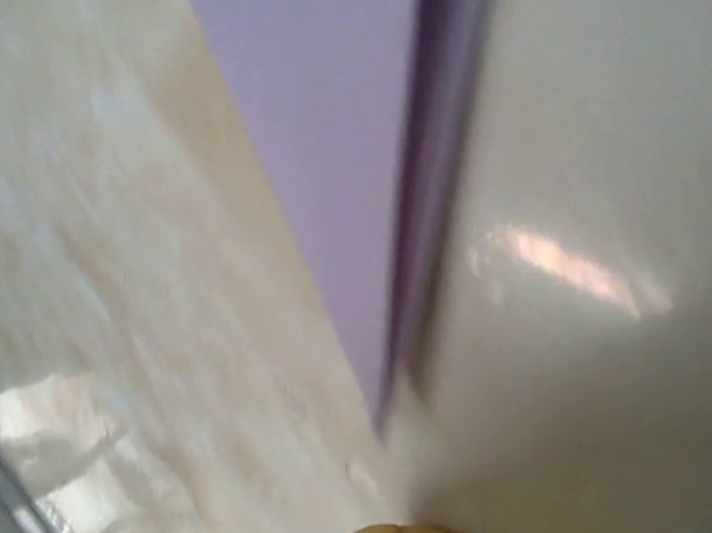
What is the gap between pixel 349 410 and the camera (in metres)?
0.094

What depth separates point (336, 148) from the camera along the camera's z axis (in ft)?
0.278

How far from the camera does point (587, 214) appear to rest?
0.060 m

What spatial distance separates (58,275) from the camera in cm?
16.2

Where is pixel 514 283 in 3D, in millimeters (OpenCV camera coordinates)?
(16, 2, 68)

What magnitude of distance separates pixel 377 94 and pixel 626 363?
40 millimetres

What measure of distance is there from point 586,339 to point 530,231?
0.012 m

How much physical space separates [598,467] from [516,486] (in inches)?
0.46

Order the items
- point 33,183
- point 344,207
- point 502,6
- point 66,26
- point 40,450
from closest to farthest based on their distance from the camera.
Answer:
point 502,6 < point 344,207 < point 66,26 < point 33,183 < point 40,450

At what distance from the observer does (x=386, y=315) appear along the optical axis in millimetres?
85

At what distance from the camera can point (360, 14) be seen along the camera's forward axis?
0.077m

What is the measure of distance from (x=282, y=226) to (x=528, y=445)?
1.73 inches

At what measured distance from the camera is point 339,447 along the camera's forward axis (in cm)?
9.8

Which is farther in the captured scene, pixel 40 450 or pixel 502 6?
pixel 40 450

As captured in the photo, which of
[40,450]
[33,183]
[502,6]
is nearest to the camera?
[502,6]

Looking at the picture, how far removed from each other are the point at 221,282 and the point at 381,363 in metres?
0.036

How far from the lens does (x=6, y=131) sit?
0.160m

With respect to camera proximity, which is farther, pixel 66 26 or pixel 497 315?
pixel 66 26

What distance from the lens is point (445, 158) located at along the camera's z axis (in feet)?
0.235

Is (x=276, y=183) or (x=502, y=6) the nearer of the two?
(x=502, y=6)

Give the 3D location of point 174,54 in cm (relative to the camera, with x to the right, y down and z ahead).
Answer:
(-2.6, -3.1, 10.2)

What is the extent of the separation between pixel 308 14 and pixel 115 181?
60mm

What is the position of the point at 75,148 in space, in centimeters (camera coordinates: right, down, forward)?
(-5.4, -2.3, 13.6)
